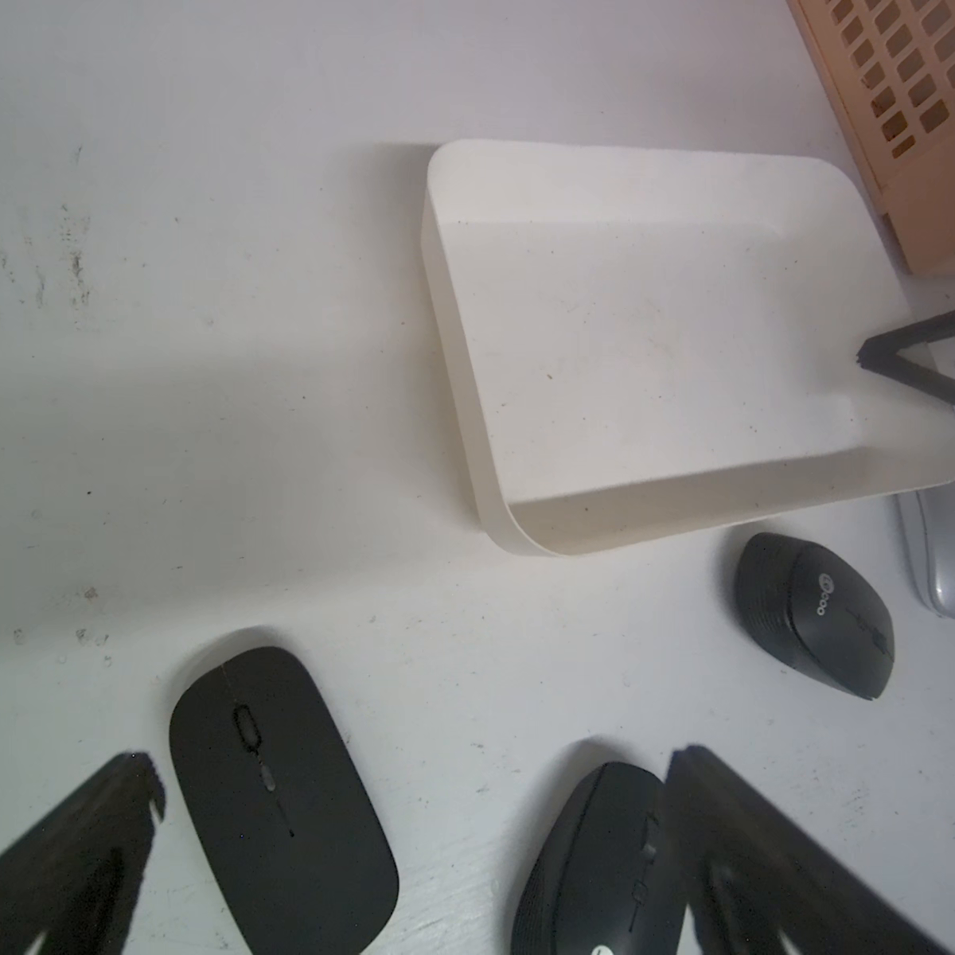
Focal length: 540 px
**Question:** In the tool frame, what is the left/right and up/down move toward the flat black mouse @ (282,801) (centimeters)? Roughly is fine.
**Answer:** Go 5 cm left and 10 cm down.

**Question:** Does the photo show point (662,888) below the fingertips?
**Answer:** Yes.

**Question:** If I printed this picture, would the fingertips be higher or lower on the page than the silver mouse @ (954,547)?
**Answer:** In the picture, the fingertips appear lower than the silver mouse @ (954,547).

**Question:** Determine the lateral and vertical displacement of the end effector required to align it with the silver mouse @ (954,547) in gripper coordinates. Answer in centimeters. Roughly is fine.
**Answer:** Move the gripper 31 cm right and 9 cm down.

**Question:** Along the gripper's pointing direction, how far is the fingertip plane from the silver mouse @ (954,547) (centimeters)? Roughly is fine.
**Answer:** It's 19 cm.

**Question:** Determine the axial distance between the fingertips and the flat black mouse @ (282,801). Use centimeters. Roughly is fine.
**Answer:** Around 6 cm forward.

